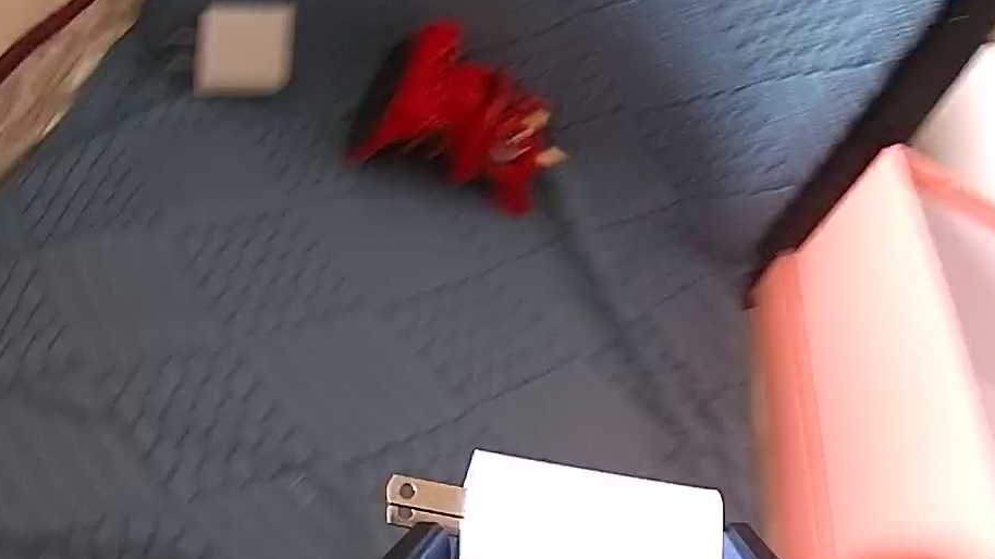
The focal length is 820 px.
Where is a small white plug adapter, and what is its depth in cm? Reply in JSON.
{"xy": [244, 50], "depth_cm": 32.9}
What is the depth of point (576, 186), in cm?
39.5
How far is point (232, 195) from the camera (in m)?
0.316
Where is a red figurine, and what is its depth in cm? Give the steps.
Position in the image: (467, 121)
Edges: (375, 81), (550, 140)
Apparent span = sqrt((550 - 375)^2 + (140 - 81)^2) = 185 px
Actual span ≈ 8.4 cm
Distance from the camera = focal length * actual span / apparent span = 820 * 8.4 / 185 = 37.2 cm
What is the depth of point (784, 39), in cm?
34.0
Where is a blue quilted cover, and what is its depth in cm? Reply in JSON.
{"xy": [173, 376], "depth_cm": 26.1}
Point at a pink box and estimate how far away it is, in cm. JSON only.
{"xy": [848, 365], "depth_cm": 34.2}
